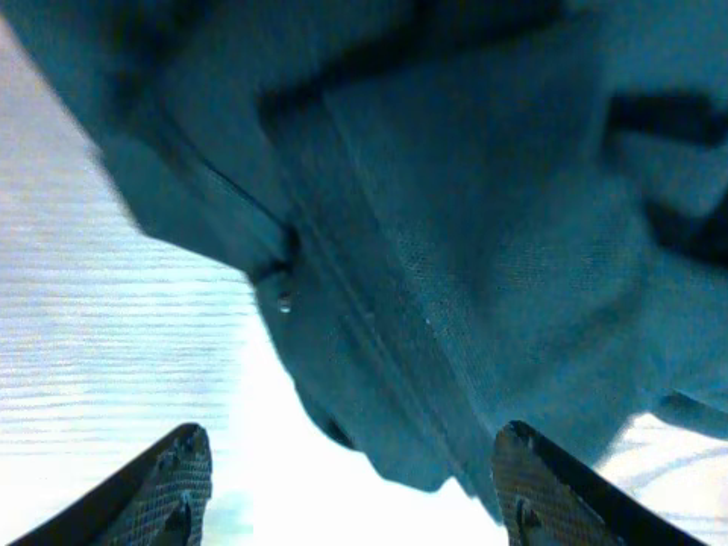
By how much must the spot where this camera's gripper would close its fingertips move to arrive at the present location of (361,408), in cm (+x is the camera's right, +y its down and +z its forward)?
(0.2, 0.8, 5.9)

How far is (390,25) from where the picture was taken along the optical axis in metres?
0.12

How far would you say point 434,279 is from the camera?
13.0cm

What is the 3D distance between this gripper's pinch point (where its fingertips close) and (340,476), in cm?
14.9

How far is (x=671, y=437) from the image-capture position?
23.9 cm

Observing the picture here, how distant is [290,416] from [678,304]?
146 mm

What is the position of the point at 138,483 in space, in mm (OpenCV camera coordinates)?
(-31, 29, 67)

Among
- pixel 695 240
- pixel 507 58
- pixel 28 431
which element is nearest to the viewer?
pixel 507 58

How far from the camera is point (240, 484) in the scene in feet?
0.74

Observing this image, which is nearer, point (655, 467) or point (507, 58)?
point (507, 58)

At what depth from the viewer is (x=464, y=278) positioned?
0.426ft

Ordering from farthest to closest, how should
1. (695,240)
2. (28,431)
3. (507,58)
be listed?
1. (28,431)
2. (695,240)
3. (507,58)

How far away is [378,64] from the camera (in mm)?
116

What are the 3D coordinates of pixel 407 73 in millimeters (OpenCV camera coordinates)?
(10, -46, 115)

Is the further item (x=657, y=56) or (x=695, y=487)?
(x=695, y=487)

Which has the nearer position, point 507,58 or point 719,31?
point 507,58

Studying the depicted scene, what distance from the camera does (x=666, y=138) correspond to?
14.6cm

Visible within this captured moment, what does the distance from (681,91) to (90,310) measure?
7.92 inches

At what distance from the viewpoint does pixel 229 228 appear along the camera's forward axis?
0.13m

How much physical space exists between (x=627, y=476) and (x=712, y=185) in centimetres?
16.7

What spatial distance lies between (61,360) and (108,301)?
0.114 feet

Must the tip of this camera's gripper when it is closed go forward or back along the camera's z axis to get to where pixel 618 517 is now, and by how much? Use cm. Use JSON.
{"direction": "back", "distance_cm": 3.6}

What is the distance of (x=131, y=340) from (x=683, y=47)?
0.20m

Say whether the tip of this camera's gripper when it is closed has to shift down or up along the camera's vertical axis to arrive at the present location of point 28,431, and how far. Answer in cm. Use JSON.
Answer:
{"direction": "down", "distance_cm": 3.1}

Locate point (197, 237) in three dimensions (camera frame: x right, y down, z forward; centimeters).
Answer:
(-4.7, -1.0, 13.9)

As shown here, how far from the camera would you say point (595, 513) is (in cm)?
6.1

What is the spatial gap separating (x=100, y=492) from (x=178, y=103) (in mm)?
86
